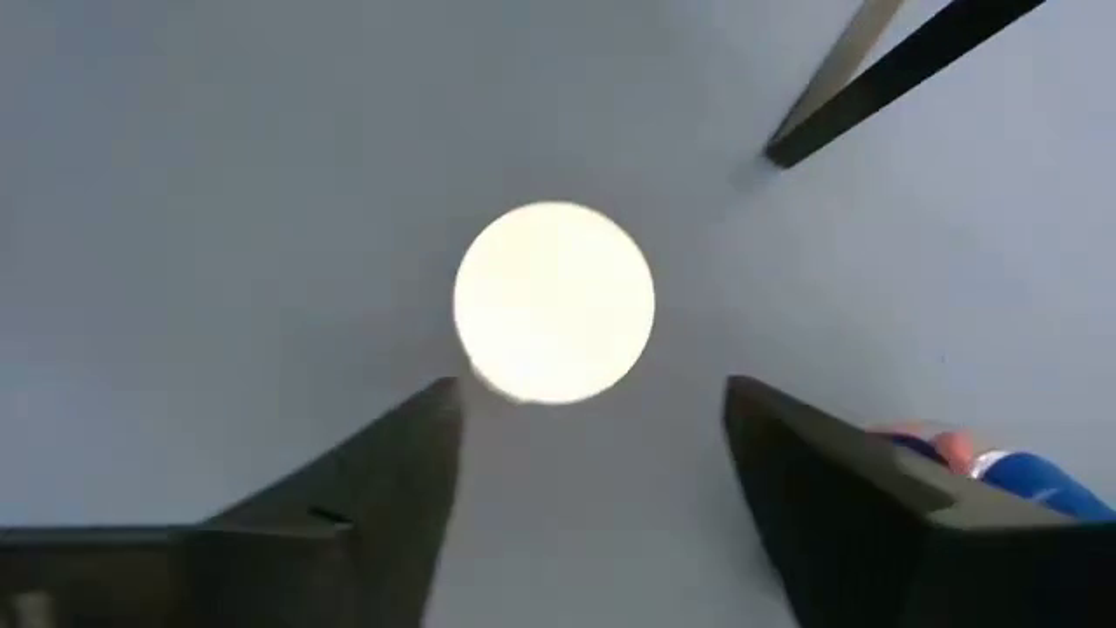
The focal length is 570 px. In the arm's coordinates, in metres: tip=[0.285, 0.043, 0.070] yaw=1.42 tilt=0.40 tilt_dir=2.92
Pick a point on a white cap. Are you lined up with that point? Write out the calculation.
White cap: pixel (557, 300)
Going straight down, the gripper lands at: (600, 399)
Error right in the picture: about -0.009 m
Error up in the picture: about 0.022 m
Picture right, in the arm's axes = (cos(yaw), sin(yaw)) = (cos(1.42), sin(1.42)) = (0.150, 0.989)
Picture up, in the arm's axes = (-sin(yaw), cos(yaw)) = (-0.989, 0.150)
Move = error right * picture right + error up * picture up = -0.009 * (0.150, 0.989) + 0.022 * (-0.989, 0.150) = (-0.023, -0.006) m
Target = tip + move = (0.285, 0.043) + (-0.023, -0.006) = (0.262, 0.037) m
Length of the move = sqrt((-0.023)^2 + (-0.006)^2) = 0.024 m
Lined up (within 0.02 m)? 0.024 >= 0.02, so no
